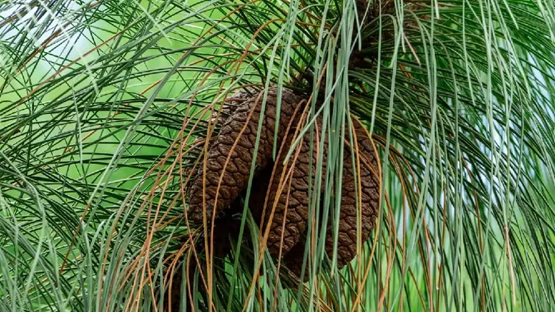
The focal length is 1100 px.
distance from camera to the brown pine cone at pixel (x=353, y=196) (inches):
34
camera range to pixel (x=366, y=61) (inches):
37
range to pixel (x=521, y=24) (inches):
39
